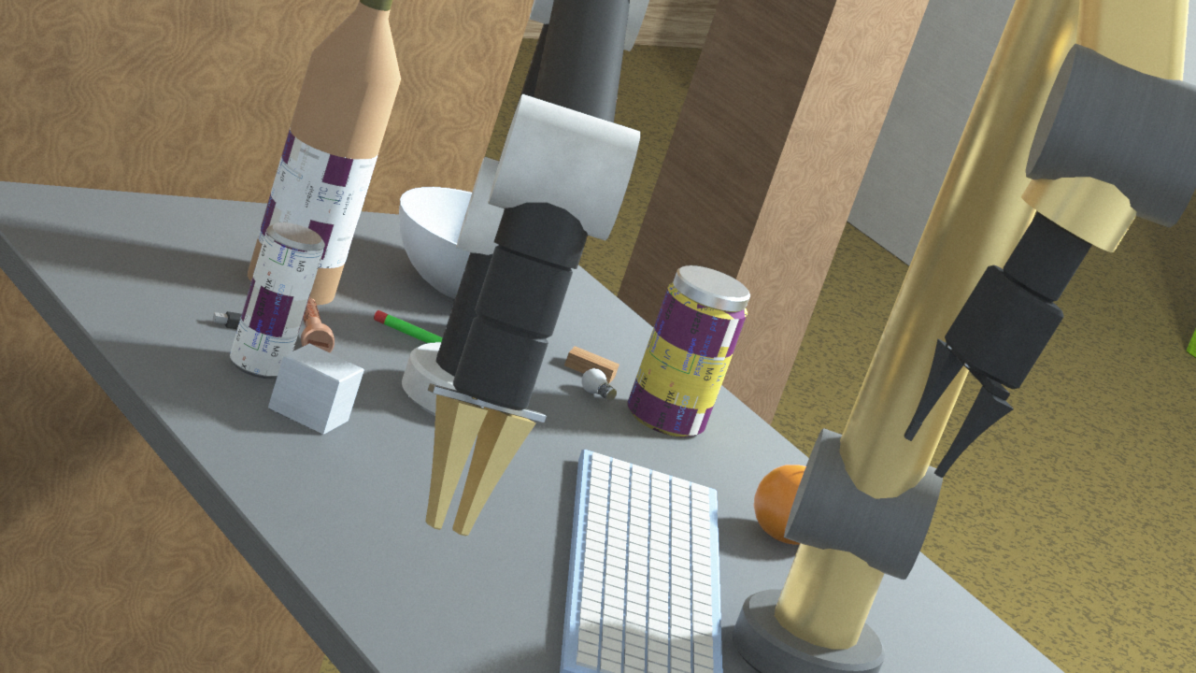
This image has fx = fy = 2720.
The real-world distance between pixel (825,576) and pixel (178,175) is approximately 3.5 feet.
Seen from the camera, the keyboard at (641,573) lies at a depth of 7.4 feet.
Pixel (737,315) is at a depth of 8.5 feet.
